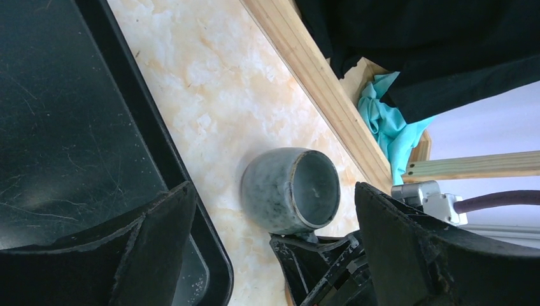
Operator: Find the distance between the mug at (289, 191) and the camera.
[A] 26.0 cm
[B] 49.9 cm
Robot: A
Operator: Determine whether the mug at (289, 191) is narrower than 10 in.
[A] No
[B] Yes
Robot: B
